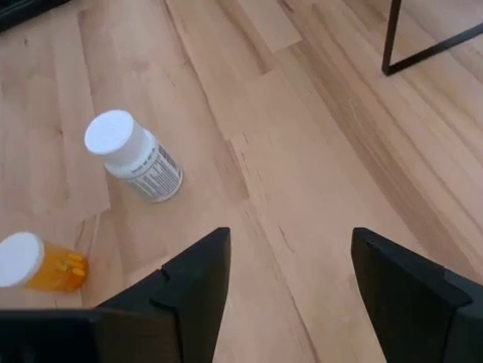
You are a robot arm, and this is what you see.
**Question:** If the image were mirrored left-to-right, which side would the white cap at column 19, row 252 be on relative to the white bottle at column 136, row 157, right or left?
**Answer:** right

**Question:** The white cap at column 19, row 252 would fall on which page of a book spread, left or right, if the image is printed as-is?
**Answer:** left

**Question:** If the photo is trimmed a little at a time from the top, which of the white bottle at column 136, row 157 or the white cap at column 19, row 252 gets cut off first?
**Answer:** the white bottle

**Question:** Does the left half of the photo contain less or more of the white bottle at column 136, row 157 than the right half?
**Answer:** more

